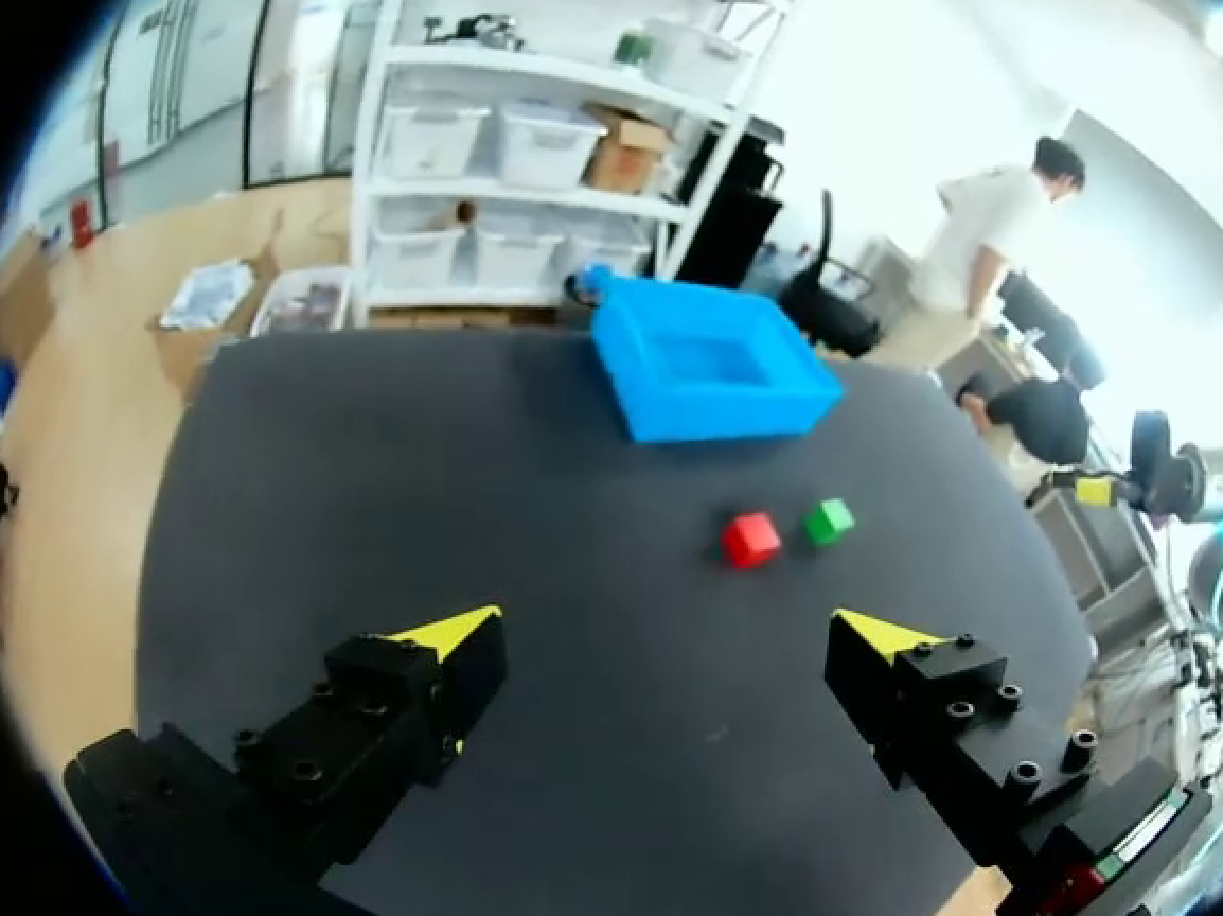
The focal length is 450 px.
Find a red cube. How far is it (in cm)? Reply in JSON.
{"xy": [753, 541], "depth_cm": 33.4}
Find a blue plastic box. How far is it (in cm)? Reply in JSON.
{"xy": [704, 361], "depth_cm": 51.1}
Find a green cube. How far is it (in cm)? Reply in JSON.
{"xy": [827, 524], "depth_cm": 38.5}
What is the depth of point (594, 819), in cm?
18.7
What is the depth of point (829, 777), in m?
0.248
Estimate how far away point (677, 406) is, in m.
0.368
